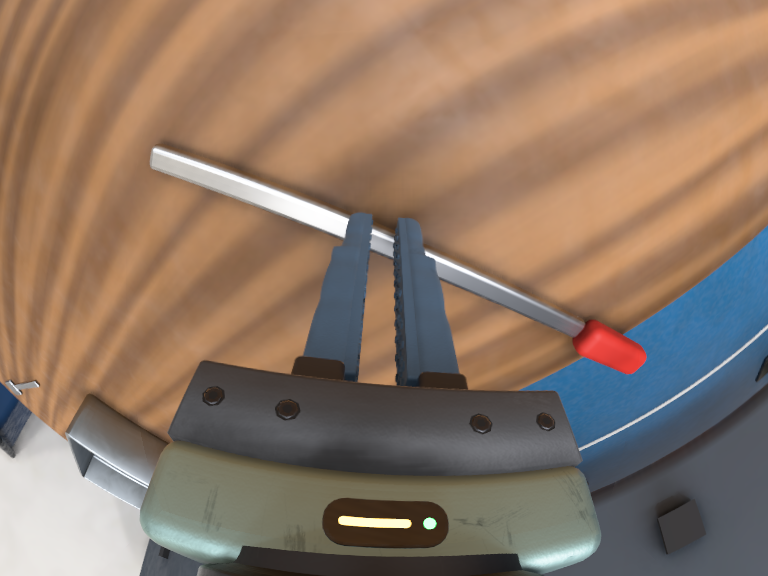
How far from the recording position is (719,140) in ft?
0.406

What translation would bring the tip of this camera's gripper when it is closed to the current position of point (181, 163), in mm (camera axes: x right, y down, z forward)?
(-110, -38, -19)

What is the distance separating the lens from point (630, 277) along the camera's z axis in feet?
0.636

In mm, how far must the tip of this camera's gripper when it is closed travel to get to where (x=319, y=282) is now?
61

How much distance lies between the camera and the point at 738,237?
163 mm

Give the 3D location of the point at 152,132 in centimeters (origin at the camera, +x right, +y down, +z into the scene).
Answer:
(-13.5, -9.1, 14.3)

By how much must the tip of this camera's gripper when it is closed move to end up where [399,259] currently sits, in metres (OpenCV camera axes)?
(0.007, 0.018, -0.033)

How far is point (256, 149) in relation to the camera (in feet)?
0.505

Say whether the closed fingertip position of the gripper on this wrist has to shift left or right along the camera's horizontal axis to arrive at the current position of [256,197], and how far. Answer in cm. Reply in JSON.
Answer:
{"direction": "left", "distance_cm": 6.7}

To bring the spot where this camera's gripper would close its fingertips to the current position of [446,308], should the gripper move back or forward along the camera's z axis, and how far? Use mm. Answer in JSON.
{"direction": "forward", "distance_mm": 48}

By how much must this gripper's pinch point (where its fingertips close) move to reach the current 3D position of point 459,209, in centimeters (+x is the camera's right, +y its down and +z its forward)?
(4.1, -1.3, 0.7)

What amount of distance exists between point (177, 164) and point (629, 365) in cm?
35.5

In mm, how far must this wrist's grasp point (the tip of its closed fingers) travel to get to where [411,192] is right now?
26

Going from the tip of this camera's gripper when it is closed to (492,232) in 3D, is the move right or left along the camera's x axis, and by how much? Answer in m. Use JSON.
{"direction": "right", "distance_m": 0.063}

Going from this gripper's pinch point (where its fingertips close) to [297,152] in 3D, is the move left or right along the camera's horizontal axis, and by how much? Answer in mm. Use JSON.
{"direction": "left", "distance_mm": 44}

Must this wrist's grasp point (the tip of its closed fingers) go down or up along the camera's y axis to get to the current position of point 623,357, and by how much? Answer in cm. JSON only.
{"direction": "down", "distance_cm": 8.6}

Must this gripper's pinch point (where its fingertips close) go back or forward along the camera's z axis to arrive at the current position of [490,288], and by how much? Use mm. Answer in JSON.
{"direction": "forward", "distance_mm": 25}

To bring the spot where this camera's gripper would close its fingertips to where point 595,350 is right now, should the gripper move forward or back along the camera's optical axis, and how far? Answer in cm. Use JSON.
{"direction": "forward", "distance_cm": 4.1}
